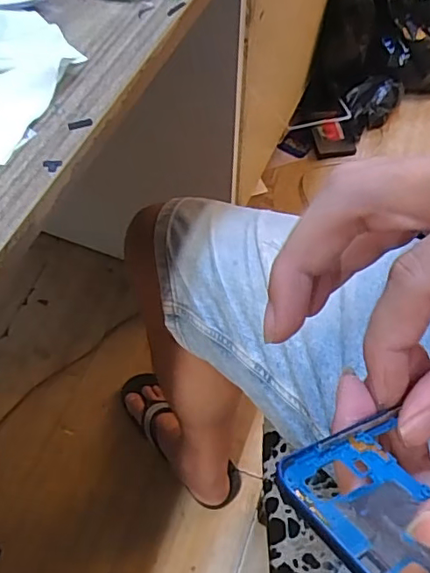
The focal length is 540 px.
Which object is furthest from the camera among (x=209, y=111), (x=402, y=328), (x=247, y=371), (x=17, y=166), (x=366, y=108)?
(x=366, y=108)

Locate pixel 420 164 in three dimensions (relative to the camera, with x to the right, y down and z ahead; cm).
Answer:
(6.9, -4.1, 18.7)

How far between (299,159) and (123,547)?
95.3 cm

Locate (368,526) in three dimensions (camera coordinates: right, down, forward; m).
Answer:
(0.044, 0.069, 0.154)

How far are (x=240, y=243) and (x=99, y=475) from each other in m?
0.61

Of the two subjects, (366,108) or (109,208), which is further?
(366,108)

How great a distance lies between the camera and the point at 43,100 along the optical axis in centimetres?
31.0

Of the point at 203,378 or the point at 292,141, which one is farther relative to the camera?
the point at 292,141

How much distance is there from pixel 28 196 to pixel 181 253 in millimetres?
242

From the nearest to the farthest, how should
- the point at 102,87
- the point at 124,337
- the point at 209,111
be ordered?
1. the point at 102,87
2. the point at 209,111
3. the point at 124,337

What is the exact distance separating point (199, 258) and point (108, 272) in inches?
27.40

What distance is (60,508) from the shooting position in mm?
892

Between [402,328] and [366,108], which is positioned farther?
[366,108]

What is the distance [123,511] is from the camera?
2.923 ft

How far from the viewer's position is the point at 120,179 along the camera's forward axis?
1.03m

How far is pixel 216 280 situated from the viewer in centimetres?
48.2

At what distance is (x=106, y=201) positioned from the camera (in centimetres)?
106.8

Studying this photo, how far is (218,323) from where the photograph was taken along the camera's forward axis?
0.49 meters

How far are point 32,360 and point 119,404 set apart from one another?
20.3cm

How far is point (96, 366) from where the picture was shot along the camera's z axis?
1.02 metres

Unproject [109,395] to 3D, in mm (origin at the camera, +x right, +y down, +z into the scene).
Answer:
(-194, 200, 986)

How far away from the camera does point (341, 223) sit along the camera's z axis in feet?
0.60

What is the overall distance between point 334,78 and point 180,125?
59.5cm
